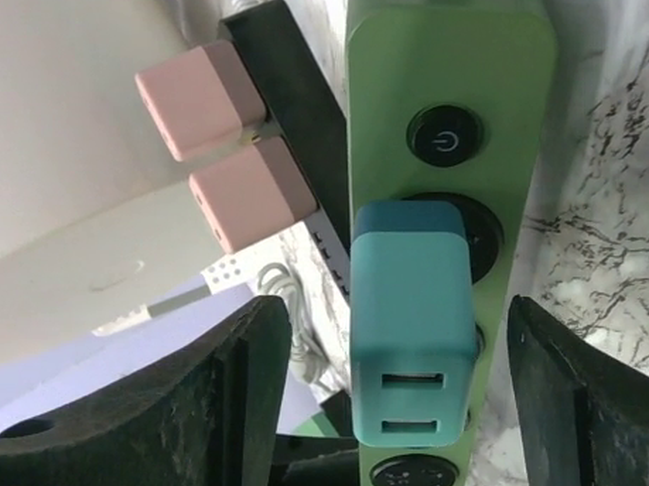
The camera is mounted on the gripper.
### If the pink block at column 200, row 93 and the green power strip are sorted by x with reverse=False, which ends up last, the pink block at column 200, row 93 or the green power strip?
the green power strip

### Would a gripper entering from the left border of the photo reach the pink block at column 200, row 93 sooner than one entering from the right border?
yes

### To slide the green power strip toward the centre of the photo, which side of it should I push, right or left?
right

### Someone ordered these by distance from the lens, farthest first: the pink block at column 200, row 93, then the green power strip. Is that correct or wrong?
correct

